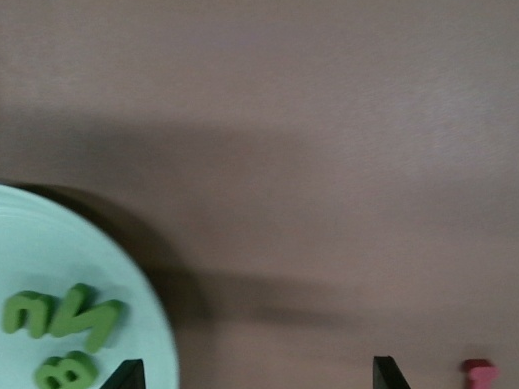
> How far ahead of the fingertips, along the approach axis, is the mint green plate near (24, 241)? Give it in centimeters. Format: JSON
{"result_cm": 5}
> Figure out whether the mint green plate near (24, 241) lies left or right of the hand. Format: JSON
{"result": "left"}
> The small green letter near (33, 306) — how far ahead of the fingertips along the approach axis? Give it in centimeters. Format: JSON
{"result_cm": 5}
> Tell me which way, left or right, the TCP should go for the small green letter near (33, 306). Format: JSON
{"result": "left"}
